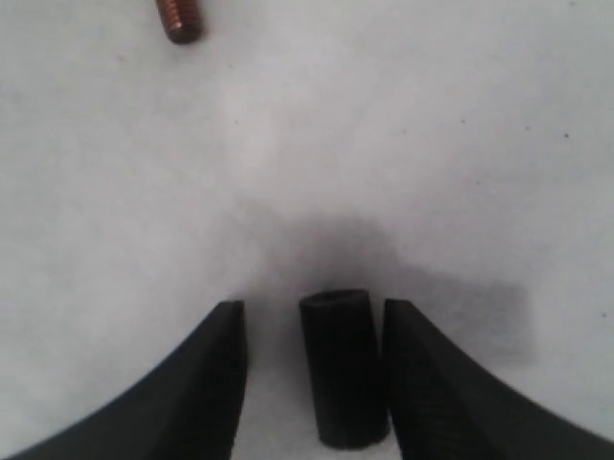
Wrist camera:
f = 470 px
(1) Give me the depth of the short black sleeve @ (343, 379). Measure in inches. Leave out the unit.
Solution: 4.1
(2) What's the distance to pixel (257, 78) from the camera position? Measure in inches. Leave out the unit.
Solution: 4.7
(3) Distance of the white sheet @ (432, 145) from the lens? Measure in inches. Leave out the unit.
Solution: 4.9
